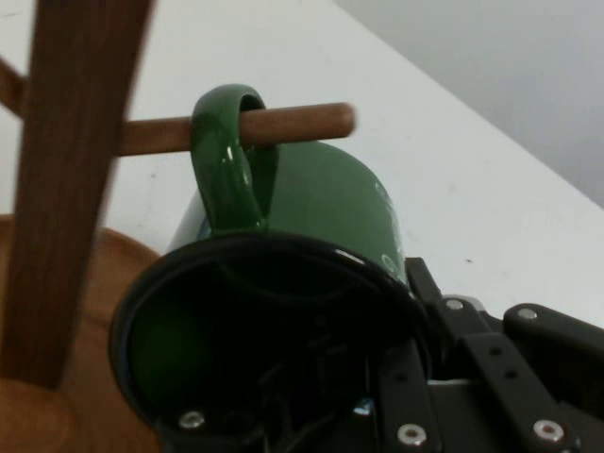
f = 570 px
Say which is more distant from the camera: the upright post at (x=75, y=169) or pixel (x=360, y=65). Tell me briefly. Looks like pixel (x=360, y=65).
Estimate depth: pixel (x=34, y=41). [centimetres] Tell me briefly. 12.6 cm.
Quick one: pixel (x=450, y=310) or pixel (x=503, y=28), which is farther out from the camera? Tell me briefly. Farther: pixel (x=503, y=28)
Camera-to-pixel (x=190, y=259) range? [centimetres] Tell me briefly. Somewhere near 13.5 cm.
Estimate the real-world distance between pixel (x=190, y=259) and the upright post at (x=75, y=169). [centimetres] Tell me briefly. Approximately 4.1 cm.
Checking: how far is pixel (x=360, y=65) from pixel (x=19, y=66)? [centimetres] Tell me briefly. Estimated: 30.0 cm.
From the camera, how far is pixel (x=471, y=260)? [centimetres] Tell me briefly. Approximately 40.8 cm.
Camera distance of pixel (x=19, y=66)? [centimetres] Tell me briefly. Roughly 36.7 cm.
